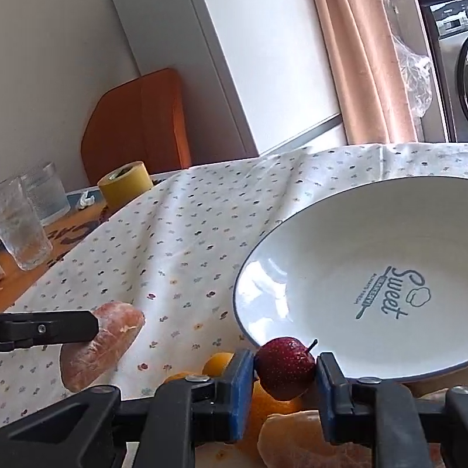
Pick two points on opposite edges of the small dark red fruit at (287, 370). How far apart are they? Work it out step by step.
Physical span ≈ 1.9 cm
Edges: (272, 339), (300, 395)
Apparent span = √((300 - 272)² + (395 - 339)²) = 63 px
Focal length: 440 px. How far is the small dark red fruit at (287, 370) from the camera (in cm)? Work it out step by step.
Distance from the camera = focal length × physical span / apparent span = 440 × 1.9 / 63 = 13.3 cm
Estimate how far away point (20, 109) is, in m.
1.141
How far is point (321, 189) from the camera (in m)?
0.457
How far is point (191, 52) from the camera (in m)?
1.069
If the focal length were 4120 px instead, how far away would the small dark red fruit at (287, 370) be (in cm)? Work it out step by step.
Distance from the camera = focal length × physical span / apparent span = 4120 × 1.9 / 63 = 124.3 cm
